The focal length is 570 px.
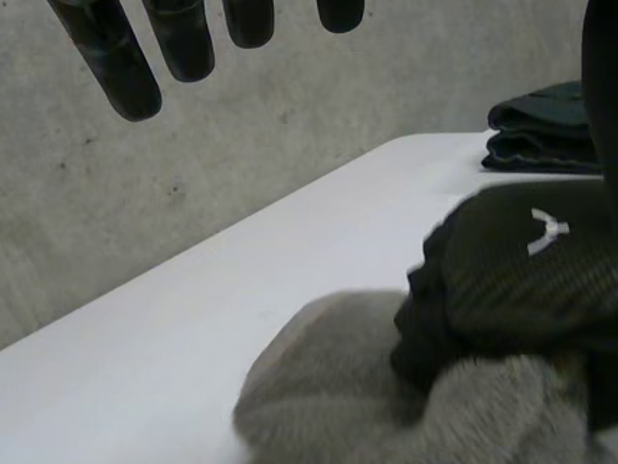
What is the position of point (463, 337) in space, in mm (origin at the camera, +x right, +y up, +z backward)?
(58, -40, -208)

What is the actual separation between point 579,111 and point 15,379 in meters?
0.63

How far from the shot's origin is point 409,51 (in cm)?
100.0

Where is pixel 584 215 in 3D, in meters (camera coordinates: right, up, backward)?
(0.105, 0.006, -0.207)

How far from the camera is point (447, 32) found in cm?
106.7

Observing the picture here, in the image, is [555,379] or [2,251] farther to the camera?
[2,251]

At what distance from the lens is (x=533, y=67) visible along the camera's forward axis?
129.7cm

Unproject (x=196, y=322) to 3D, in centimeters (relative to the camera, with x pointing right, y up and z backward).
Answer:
(-10.4, -8.4, -53.6)

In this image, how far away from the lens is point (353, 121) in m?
0.93

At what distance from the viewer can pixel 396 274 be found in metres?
0.50

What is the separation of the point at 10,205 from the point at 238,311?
0.28 m

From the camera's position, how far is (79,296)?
668 millimetres

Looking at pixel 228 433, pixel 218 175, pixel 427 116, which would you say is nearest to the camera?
pixel 228 433

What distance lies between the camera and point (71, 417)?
0.45m

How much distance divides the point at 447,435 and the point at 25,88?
0.58m

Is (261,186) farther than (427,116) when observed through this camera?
No

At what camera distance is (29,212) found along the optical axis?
626 mm

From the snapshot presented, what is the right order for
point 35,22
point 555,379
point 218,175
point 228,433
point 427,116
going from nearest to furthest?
1. point 555,379
2. point 228,433
3. point 35,22
4. point 218,175
5. point 427,116

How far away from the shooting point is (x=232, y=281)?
1.967ft

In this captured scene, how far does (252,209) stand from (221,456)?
19.39 inches

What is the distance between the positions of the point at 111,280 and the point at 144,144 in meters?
0.17

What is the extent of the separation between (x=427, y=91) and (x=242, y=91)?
40.8 cm

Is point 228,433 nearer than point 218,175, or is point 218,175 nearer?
point 228,433
